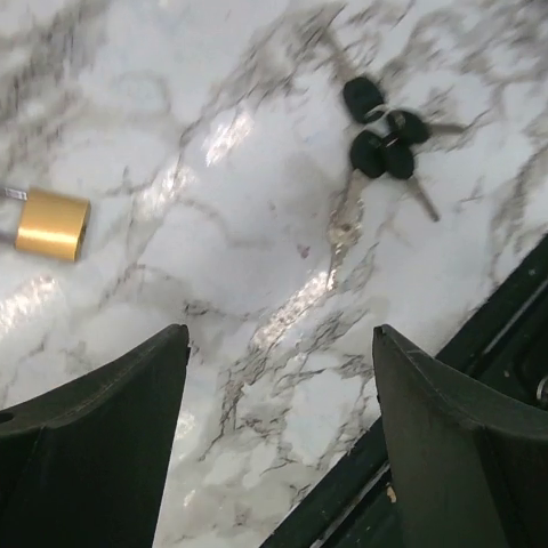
Is it the brass padlock or the key at [365, 153] that's closer to the camera? Reply in plain English.
=> The brass padlock sits closer.
